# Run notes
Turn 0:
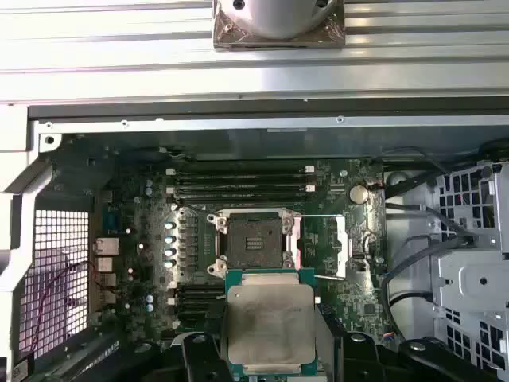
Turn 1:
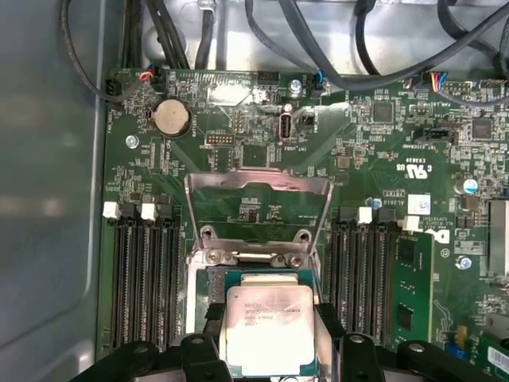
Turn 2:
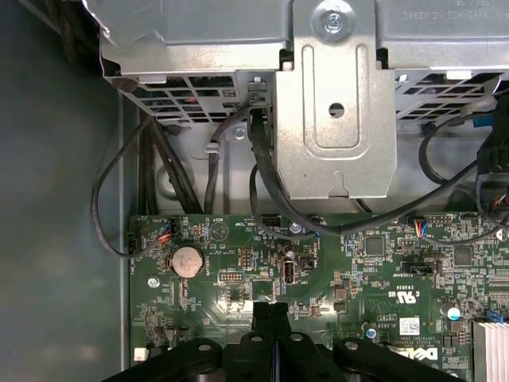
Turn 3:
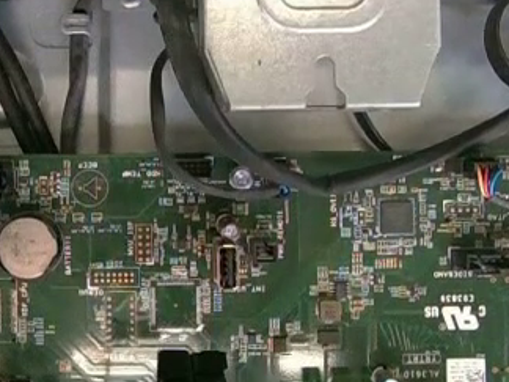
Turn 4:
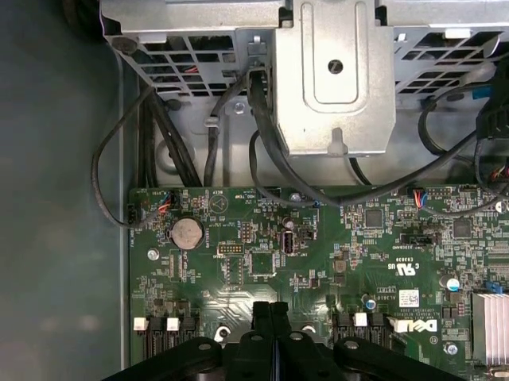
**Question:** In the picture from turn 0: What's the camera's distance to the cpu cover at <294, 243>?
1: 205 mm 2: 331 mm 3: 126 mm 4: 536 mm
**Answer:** 2

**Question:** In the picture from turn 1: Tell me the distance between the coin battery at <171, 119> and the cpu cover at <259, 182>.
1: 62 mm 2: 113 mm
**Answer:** 1

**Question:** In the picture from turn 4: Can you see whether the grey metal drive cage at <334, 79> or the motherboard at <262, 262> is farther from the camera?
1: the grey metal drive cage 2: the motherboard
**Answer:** 2

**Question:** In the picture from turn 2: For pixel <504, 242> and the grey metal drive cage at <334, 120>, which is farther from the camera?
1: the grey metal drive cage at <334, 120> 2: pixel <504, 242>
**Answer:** 2

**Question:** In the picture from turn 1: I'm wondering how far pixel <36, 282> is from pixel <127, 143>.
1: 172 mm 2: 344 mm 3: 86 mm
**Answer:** 3

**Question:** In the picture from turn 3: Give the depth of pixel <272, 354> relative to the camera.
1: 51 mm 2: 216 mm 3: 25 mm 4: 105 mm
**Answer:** 2

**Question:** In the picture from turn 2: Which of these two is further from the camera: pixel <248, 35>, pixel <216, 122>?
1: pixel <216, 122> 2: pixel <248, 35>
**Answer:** 1

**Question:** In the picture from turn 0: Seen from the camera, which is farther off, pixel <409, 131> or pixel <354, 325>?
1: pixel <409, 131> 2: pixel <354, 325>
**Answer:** 2

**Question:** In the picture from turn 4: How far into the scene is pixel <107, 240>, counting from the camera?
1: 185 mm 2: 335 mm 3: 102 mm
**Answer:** 1

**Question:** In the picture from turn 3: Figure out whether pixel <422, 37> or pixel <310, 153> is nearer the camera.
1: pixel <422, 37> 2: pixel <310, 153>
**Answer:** 1

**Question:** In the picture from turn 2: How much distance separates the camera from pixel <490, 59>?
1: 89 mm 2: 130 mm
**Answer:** 2

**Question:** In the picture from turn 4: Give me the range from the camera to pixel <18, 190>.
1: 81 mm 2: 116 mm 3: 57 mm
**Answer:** 2

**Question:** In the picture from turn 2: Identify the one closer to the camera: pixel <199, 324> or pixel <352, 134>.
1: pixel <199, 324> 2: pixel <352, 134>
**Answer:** 2

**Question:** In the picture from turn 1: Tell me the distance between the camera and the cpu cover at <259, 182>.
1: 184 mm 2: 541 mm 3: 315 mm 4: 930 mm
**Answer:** 1

